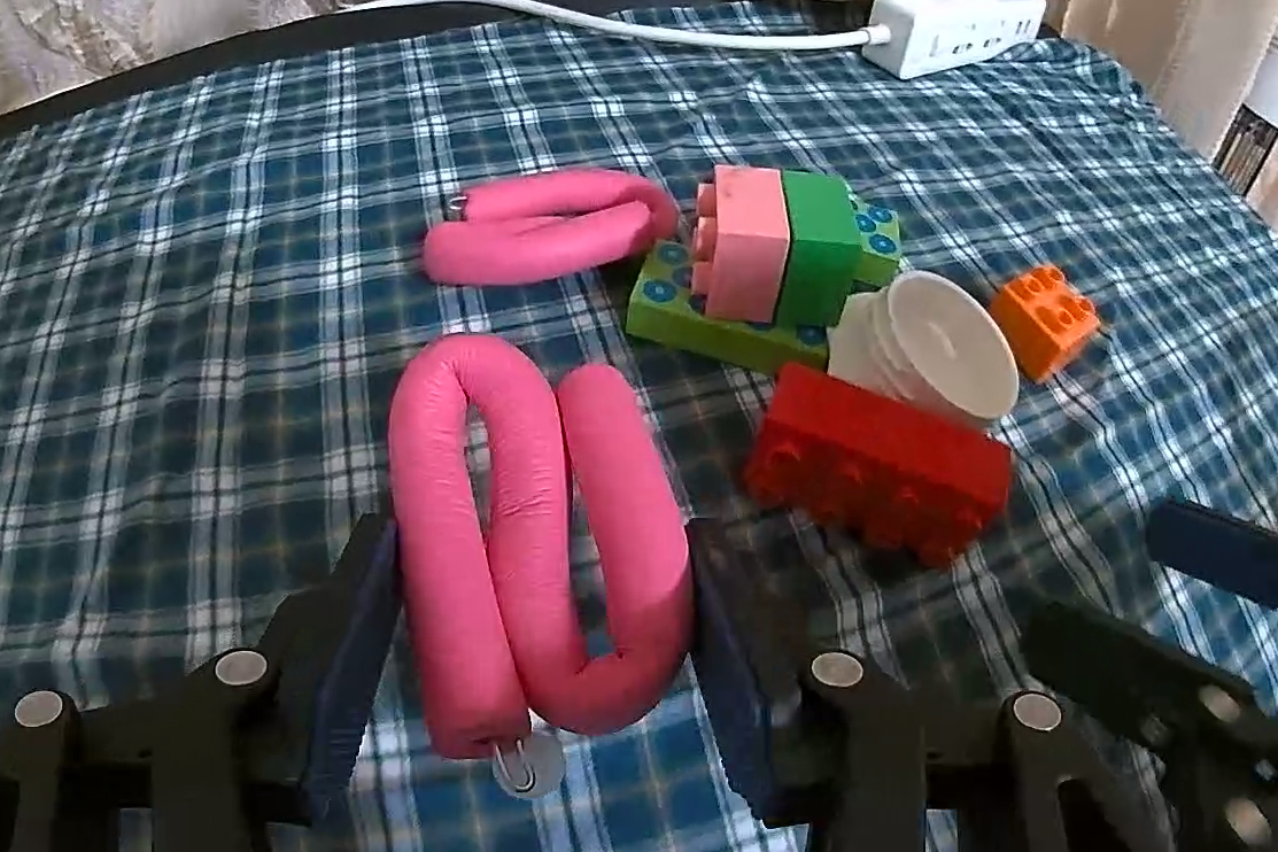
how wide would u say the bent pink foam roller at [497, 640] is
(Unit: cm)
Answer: 4.5
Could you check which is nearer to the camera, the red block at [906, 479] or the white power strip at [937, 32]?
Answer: red block
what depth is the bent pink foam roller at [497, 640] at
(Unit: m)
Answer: 0.098
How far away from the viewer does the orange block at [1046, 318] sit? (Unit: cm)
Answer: 18.8
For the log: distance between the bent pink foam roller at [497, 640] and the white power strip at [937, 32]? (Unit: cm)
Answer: 38.3
